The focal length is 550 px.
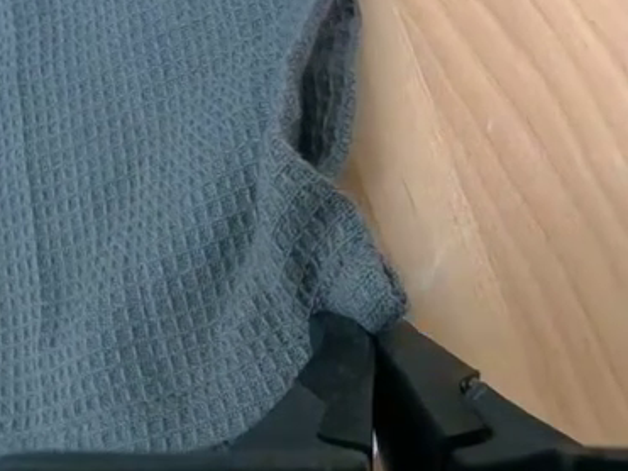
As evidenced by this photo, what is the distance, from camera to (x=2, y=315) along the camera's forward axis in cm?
14.2

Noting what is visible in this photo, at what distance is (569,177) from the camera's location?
0.120m

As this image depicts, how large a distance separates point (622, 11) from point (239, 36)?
9.2 cm

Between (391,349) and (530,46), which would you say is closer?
(391,349)

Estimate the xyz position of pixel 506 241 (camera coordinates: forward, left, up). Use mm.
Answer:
(120, -42, -1)

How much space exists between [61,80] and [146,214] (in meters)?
0.049

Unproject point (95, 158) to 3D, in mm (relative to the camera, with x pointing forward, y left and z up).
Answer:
(147, 59, 21)

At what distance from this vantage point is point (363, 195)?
12.9 centimetres

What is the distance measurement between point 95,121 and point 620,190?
0.430ft

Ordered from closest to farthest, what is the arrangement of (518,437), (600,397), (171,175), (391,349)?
(518,437)
(391,349)
(600,397)
(171,175)

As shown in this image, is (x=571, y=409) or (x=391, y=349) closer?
(x=391, y=349)

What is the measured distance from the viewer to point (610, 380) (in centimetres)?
11.0

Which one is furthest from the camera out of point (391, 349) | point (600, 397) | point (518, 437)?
point (600, 397)

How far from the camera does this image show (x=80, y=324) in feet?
0.447

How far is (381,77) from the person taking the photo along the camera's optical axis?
13.4 centimetres

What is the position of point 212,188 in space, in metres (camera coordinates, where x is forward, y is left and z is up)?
(0.136, 0.025, 0.011)

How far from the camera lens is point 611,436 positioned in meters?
0.108

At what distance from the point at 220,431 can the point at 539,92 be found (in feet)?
0.344

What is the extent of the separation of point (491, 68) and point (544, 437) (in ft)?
0.306

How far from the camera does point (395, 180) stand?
12.8cm

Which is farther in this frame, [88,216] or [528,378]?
[88,216]

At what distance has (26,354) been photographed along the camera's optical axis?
138mm

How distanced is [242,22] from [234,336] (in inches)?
3.19
